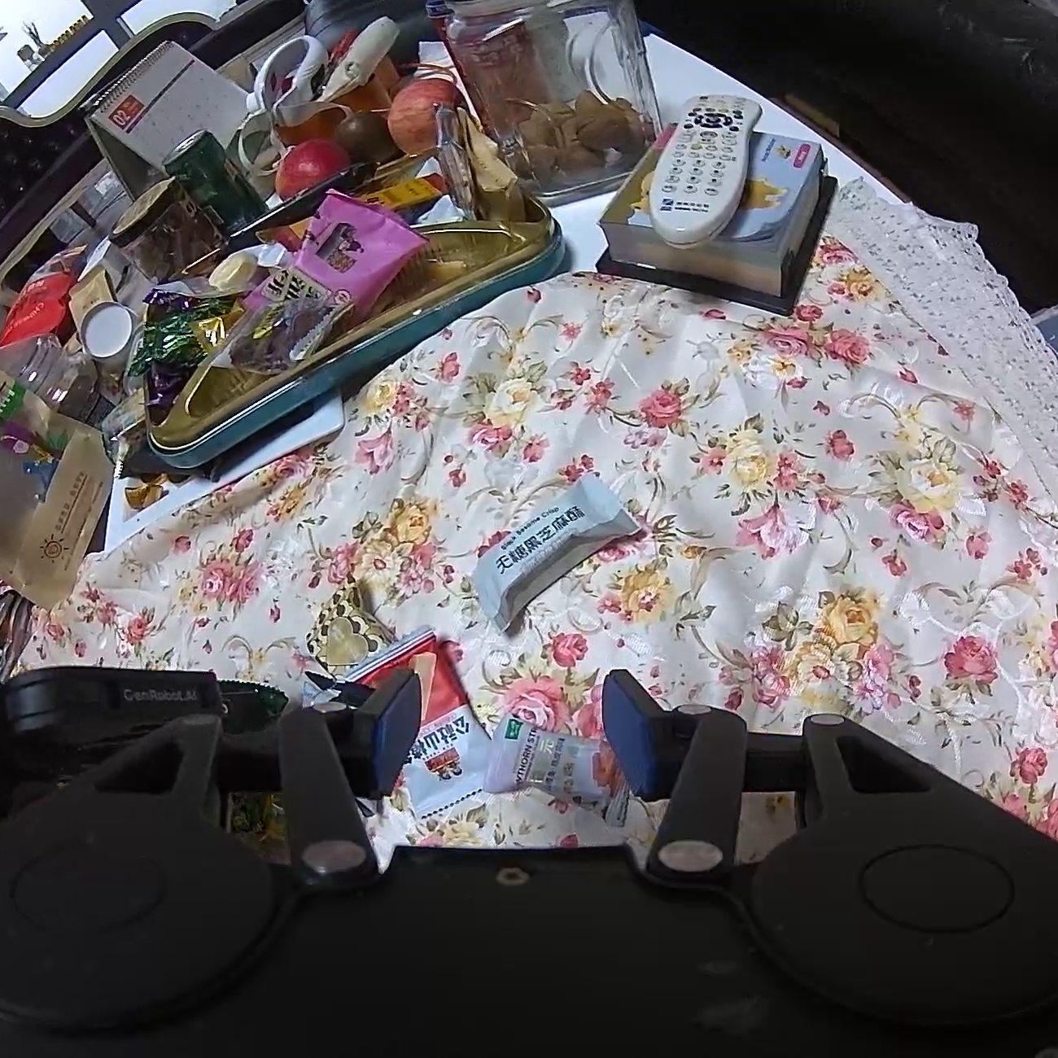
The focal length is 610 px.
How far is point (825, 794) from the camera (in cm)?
6.5
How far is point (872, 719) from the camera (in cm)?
21.1
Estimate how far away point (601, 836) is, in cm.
22.8
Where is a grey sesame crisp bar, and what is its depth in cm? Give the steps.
Pixel: (551, 554)
Opposite edges: (482, 607), (617, 496)
Size in pixels = √((617 − 482)² + (607 − 496)²) = 175 px
Real size ≈ 8.1 cm
Distance = focal length × real size / size in pixels = 610 × 8.1 / 175 = 28.2 cm
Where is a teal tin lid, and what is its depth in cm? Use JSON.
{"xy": [356, 367], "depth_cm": 34.7}
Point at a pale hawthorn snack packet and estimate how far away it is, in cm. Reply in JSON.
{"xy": [551, 766], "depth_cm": 23.7}
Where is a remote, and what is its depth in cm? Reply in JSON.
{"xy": [701, 168], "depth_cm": 28.5}
